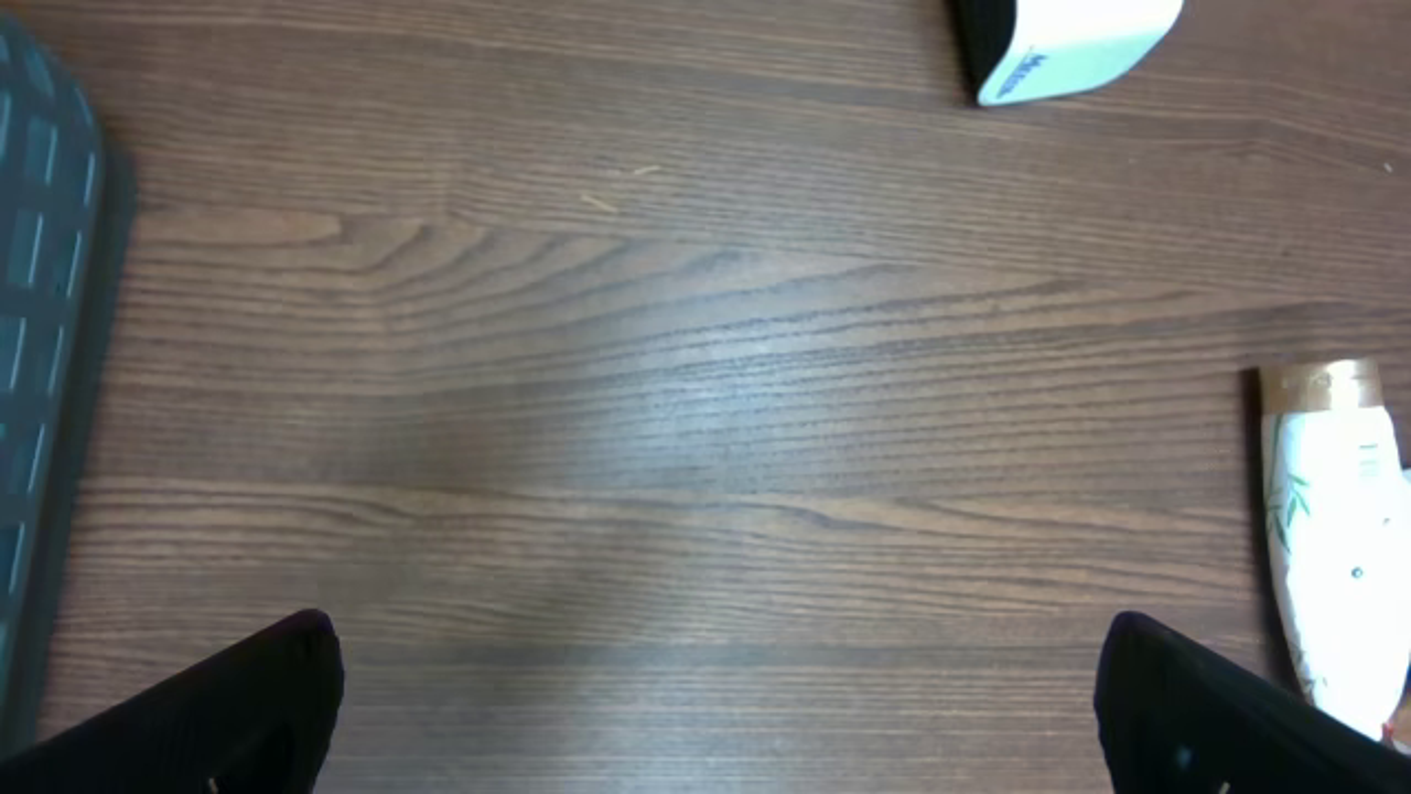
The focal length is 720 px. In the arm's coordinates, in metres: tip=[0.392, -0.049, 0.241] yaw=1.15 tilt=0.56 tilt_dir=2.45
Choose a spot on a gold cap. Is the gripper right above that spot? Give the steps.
Gold cap: at (1334, 384)
Going straight down, the gripper lands at: (620, 512)
Offset right in the picture: about 0.352 m
Offset up in the picture: about 0.065 m
Picture right, in the arm's axes = (cos(yaw), sin(yaw)) = (cos(1.15), sin(1.15)) = (0.408, 0.913)
Picture up, in the arm's axes = (-sin(yaw), cos(yaw)) = (-0.913, 0.408)
Move = offset right * picture right + offset up * picture up = 0.352 * (0.408, 0.913) + 0.065 * (-0.913, 0.408) = (0.084, 0.348) m
New position = tip + move = (0.392, -0.049) + (0.084, 0.348) = (0.476, 0.299) m
Distance to move = sqrt(0.084^2 + 0.348^2) = 0.358 m
Lined up (within 0.02 m)? 0.358 >= 0.02, so no
